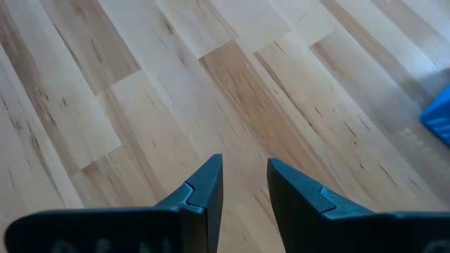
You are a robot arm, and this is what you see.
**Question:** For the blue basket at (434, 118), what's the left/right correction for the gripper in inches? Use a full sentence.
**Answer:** The left-right offset of the blue basket with respect to the end effector is 5.9 in to the right.

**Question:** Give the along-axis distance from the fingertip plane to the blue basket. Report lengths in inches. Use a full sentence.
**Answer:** Along where the gripper points, the separation between its tips and the blue basket is 2.8 in.

